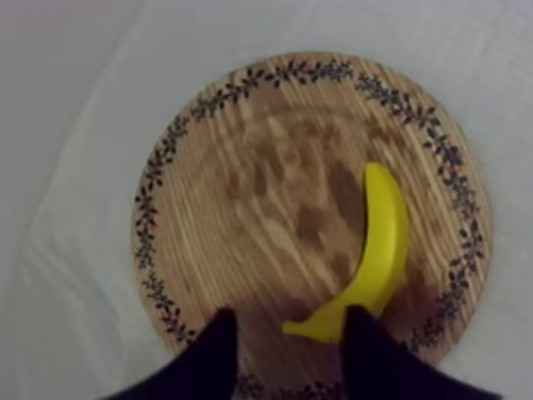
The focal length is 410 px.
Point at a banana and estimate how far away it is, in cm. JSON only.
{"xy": [371, 287], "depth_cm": 31.9}
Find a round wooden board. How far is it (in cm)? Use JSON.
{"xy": [249, 217], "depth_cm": 37.2}
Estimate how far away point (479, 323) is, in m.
0.30
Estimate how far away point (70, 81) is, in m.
0.41
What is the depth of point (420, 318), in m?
0.31
